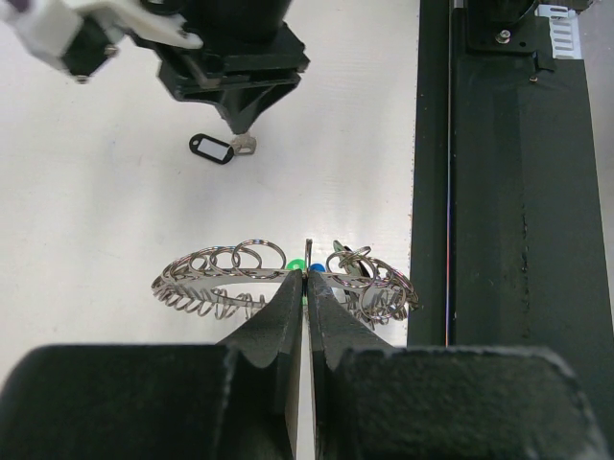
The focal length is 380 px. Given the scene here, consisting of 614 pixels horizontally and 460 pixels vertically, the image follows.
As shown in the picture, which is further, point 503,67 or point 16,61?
point 16,61

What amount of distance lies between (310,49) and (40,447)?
430 mm

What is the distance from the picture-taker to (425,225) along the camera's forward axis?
1.131ft

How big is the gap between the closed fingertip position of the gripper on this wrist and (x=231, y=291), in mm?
190

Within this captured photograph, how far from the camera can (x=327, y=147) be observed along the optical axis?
36.6 cm

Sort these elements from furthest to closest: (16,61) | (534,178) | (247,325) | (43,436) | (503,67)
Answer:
(16,61) > (503,67) > (534,178) > (247,325) > (43,436)

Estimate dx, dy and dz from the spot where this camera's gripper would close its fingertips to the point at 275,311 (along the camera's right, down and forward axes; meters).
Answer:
(-0.007, 0.003, -0.049)

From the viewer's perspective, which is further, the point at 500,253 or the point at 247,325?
the point at 500,253

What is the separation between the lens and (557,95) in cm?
37.0

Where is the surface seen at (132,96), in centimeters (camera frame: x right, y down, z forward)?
(-18.5, -14.7, 39.2)

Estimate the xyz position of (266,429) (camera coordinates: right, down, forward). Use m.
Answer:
(-0.006, 0.028, 0.054)

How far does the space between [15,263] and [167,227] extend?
0.142m

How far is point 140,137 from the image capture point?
0.377 metres

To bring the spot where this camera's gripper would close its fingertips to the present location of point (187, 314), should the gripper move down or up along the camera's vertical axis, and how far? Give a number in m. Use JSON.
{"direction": "down", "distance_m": 0.051}

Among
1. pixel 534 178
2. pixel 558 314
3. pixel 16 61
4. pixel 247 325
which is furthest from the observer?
pixel 16 61

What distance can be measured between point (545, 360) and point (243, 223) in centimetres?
32.4

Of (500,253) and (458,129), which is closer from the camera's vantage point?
(500,253)

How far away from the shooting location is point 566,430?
1.16 inches

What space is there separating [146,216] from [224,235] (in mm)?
78

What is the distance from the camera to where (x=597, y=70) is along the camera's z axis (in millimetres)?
378

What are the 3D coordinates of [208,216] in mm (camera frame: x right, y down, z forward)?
(-93, -18, 349)

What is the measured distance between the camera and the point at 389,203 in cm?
34.8

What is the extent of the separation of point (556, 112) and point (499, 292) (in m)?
0.193

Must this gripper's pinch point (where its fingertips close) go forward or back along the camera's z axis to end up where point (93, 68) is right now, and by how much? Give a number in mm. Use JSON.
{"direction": "forward", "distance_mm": 25}

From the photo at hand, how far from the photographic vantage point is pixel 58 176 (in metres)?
0.367

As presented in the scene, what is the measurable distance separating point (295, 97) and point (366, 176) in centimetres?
11.4

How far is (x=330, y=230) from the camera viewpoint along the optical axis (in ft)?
1.122
